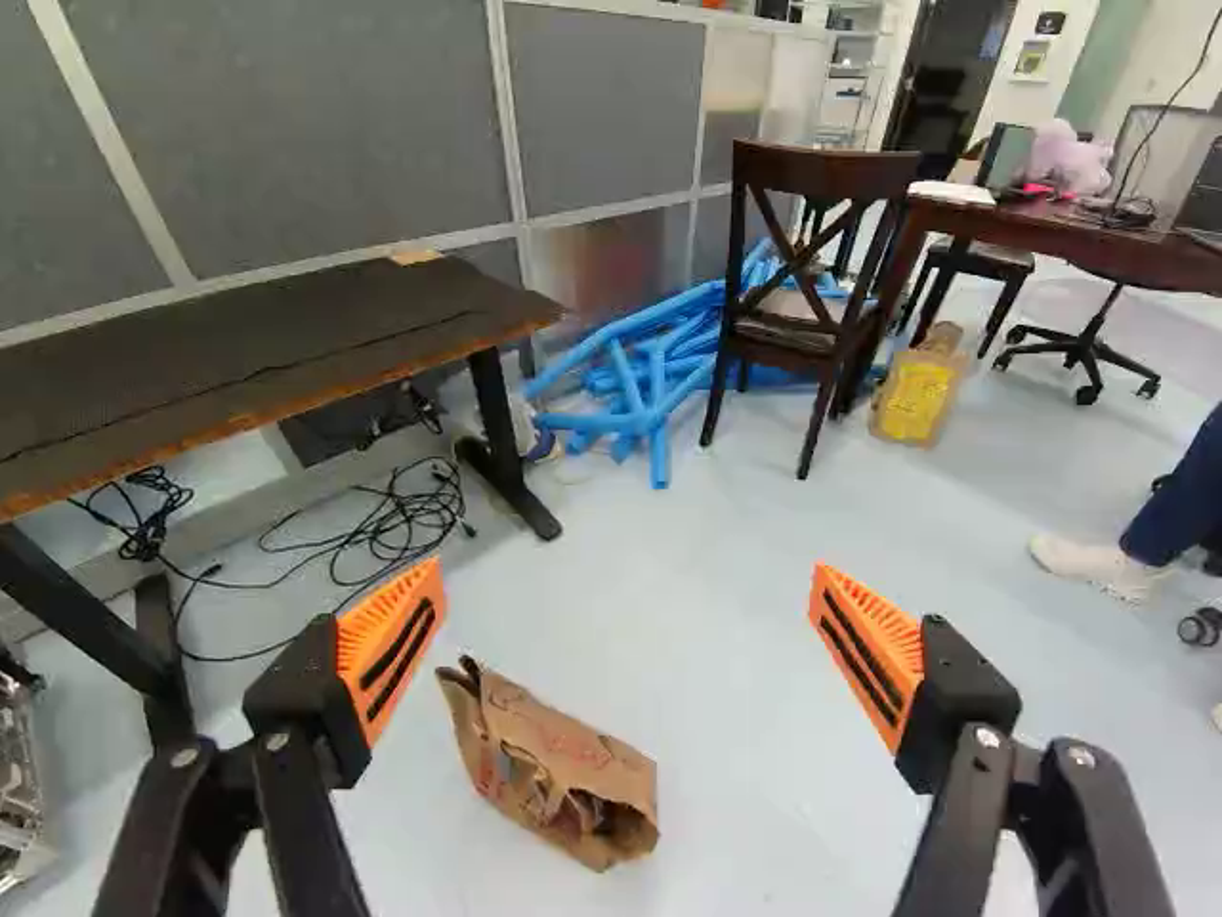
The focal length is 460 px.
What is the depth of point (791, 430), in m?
1.746
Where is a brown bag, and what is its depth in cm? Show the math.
Location: (550, 759)
Edge pixels: (447, 703), (658, 837)
Apparent size = √((658 - 447)² + (837 - 703)²) = 250 px
Physical size ≈ 35.4 cm
Distance = focal length · physical size / apparent size = 460 · 35.4 / 250 = 65.1 cm
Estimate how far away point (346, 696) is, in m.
0.116
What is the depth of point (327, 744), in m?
0.111
